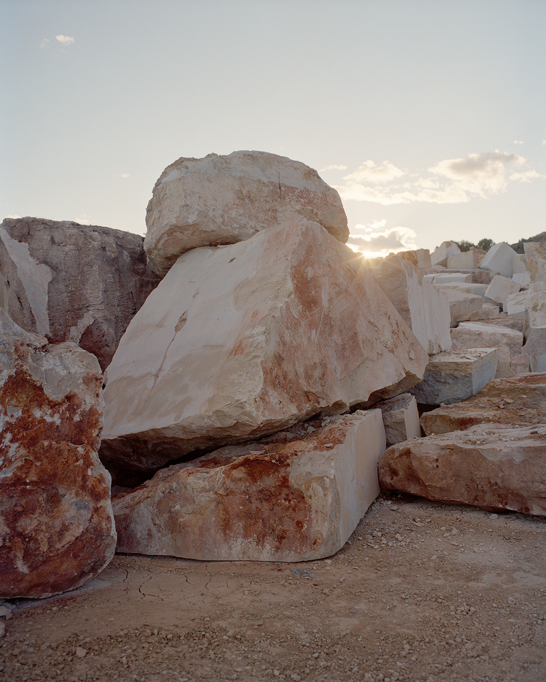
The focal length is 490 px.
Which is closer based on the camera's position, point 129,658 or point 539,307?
point 129,658

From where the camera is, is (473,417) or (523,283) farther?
(523,283)

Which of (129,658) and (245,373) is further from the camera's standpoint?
(245,373)

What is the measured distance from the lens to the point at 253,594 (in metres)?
1.52

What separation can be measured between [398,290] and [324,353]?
128cm

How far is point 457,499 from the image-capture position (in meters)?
2.13

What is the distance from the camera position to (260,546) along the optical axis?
5.88 feet

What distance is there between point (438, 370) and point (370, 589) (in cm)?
223

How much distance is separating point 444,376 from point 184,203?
213cm

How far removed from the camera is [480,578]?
5.17 feet

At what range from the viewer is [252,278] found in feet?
8.03

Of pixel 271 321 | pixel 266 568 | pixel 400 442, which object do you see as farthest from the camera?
pixel 400 442

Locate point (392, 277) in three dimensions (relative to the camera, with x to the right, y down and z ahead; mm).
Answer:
(834, -445, 3418)

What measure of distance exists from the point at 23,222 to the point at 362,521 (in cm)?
286

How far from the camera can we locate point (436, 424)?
2918 mm

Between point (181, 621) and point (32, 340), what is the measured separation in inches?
37.7

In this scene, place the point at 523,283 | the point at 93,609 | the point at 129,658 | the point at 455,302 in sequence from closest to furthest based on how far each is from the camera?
the point at 129,658, the point at 93,609, the point at 455,302, the point at 523,283

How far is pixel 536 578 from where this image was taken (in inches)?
60.9

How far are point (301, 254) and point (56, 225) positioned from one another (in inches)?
75.7

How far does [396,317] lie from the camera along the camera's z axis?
307cm

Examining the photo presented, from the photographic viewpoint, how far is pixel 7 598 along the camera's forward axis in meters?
1.42

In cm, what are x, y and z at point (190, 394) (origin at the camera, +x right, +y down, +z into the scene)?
(-35, 23, 211)

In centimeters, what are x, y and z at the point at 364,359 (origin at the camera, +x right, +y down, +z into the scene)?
(48, 10, 259)
